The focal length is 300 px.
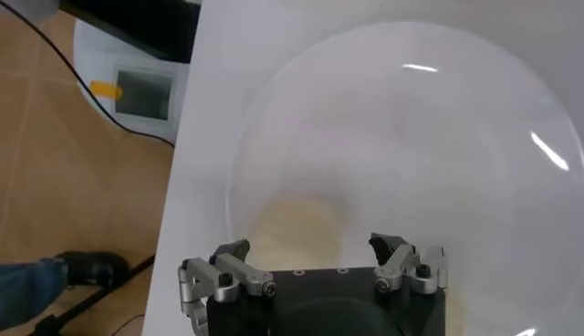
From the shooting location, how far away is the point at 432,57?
0.905ft

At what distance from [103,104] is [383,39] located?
2.730 feet

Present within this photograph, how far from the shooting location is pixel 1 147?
1080 mm

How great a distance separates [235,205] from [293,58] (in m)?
0.154

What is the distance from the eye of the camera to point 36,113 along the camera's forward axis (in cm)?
108.1

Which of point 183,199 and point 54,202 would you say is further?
point 54,202

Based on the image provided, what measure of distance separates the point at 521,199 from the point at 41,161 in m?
1.377

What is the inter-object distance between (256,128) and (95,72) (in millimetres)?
802

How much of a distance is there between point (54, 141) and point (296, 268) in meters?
1.190

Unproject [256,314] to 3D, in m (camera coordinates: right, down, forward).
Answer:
(-0.017, 0.062, 0.133)

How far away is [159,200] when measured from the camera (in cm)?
103.6

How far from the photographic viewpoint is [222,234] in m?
0.289

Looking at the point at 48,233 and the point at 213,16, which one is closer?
the point at 213,16

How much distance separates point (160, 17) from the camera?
2.389 feet

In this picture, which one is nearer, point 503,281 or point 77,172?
point 503,281

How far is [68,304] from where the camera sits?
1041 mm

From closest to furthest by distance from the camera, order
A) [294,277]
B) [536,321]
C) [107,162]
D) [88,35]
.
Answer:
[294,277] < [536,321] < [88,35] < [107,162]

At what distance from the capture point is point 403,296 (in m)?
0.145

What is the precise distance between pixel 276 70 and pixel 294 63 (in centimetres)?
3.0

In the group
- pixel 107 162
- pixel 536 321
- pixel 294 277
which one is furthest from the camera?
pixel 107 162

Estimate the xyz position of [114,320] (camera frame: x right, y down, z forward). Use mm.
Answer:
(-625, 506, 1030)

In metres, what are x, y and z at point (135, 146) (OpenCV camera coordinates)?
(-0.560, -0.096, 1.051)

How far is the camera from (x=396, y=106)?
0.282 m
